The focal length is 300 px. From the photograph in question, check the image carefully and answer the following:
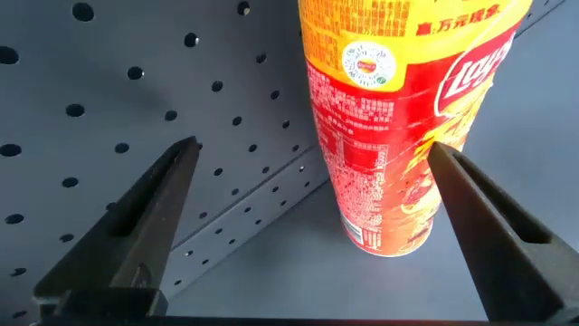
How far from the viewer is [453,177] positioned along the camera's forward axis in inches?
4.08

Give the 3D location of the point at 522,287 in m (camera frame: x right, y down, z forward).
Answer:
(0.057, 0.029, 0.072)

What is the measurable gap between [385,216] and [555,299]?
98mm

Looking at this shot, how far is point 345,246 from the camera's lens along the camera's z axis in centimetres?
22.7

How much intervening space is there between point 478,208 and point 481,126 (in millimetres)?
211

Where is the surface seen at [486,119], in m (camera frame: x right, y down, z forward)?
(0.175, -0.042, 0.262)

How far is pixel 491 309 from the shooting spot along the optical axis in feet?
0.28

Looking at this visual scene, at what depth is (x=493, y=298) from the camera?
0.08 meters

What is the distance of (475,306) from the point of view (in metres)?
0.19

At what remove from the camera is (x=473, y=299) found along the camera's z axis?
0.20 m

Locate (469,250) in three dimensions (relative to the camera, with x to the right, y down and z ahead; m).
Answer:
(0.058, 0.027, 0.095)

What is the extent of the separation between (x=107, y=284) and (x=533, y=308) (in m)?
0.10

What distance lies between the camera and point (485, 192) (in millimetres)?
94

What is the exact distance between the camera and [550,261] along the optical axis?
0.07 meters

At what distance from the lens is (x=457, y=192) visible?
101 millimetres
